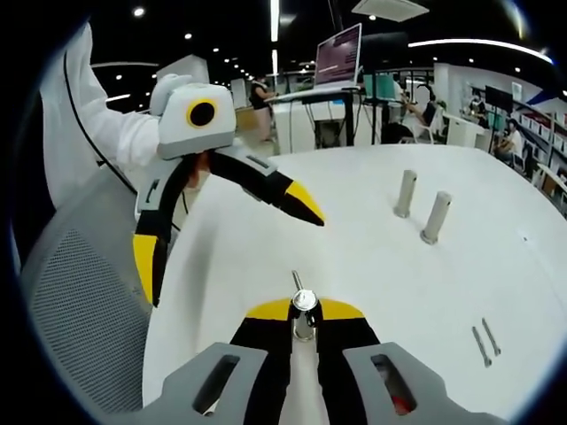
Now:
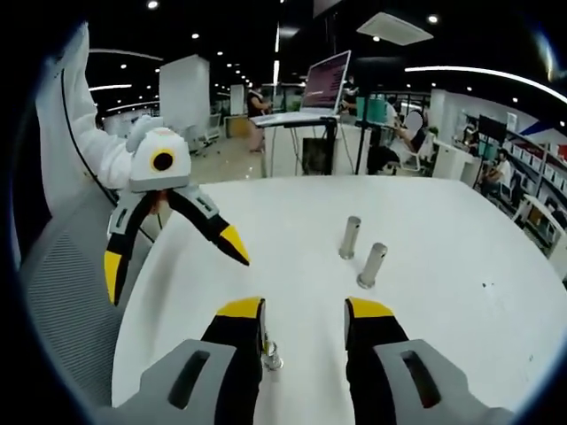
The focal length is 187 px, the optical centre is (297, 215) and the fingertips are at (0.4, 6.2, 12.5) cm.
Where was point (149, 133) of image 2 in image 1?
[179, 89]
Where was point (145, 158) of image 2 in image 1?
[179, 112]
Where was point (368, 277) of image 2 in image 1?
[433, 231]
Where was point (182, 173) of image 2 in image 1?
[227, 127]
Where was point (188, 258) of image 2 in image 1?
[227, 237]
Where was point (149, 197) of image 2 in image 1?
[185, 164]
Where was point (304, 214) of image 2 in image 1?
[347, 180]
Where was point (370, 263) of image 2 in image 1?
[434, 216]
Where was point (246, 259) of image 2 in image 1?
[320, 218]
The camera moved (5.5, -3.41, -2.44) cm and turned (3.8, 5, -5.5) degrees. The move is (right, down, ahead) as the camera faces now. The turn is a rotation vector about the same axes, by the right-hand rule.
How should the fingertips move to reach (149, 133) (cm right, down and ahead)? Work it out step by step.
Same point in image 1: (179, 89)
Lens distortion: too large to triangulate
Estimated depth: about 13.9 cm
Right of the camera: about -15.9 cm
Down from the camera: about -8.9 cm
From the fingertips = (right, down, depth) - fingertips = (-15.9, -8.9, 13.9) - (0.4, 6.2, 12.5) = (-16.3, -15.1, 1.4) cm
Between the fingers? no
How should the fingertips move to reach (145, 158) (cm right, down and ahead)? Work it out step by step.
Same point in image 1: (179, 112)
Lens distortion: too large to triangulate
Estimated depth: about 13.6 cm
Right of the camera: about -15.3 cm
Down from the camera: about -5.8 cm
From the fingertips = (right, down, depth) - fingertips = (-15.3, -5.8, 13.6) - (0.4, 6.2, 12.5) = (-15.7, -12.0, 1.1) cm
Between the fingers? no
